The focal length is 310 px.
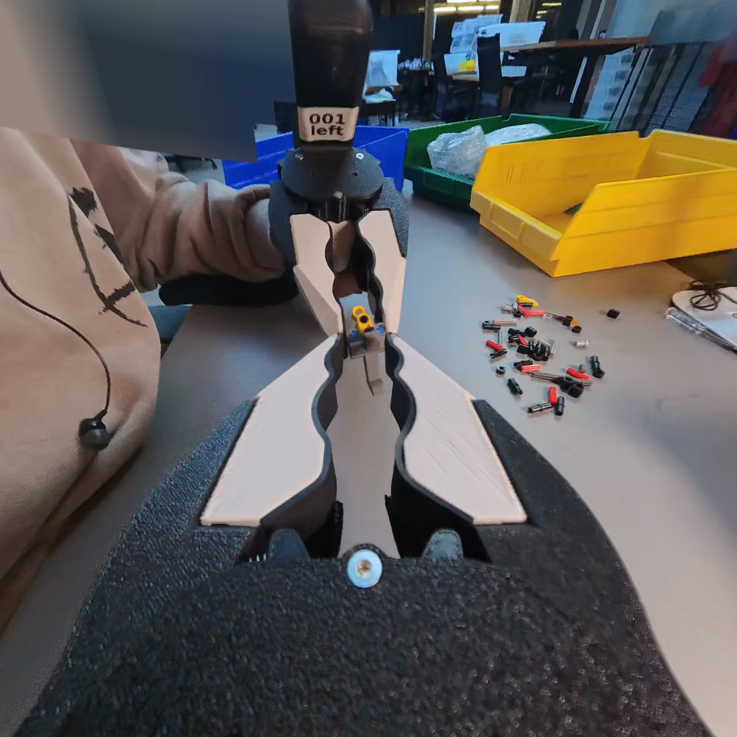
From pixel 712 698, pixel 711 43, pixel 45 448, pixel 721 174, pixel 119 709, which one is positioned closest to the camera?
pixel 119 709

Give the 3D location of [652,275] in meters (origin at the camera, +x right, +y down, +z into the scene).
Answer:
(0.336, -0.111, 0.366)

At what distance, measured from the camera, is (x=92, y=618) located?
4.9 cm

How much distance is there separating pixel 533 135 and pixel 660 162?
203mm

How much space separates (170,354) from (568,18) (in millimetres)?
7293

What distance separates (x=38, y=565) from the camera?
0.560 feet

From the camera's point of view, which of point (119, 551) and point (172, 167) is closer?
point (119, 551)

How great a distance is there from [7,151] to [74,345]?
116 millimetres

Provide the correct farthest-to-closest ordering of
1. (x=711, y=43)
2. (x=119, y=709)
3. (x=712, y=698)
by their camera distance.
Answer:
(x=711, y=43) > (x=712, y=698) > (x=119, y=709)

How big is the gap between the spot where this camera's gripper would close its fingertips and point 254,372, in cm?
15.7

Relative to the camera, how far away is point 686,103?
3.519 metres

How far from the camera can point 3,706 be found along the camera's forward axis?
131 mm

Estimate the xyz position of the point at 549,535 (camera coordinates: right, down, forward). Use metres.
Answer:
(0.035, 0.033, 0.060)

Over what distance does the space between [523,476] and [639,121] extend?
6.193 metres

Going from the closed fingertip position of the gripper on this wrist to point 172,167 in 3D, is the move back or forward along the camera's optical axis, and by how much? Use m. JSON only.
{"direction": "forward", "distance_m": 3.627}

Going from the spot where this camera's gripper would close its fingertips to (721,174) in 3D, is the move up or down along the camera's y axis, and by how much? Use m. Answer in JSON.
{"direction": "up", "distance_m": 0.179}

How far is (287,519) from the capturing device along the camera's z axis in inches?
2.55

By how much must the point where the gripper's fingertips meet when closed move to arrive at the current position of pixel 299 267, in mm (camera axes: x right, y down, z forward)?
(-42, -48, 39)

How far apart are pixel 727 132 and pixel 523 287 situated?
5.204m

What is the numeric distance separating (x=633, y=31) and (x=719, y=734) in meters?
6.468

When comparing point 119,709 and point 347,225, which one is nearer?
point 119,709

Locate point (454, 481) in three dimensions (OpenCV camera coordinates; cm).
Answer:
(2.0, 2.6, 7.1)

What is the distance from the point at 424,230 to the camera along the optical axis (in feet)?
1.619

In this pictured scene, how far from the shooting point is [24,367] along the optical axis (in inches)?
6.65

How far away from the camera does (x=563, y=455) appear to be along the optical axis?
20.4 centimetres

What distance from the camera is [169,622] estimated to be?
0.149 ft

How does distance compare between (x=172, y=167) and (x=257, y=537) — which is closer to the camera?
(x=257, y=537)
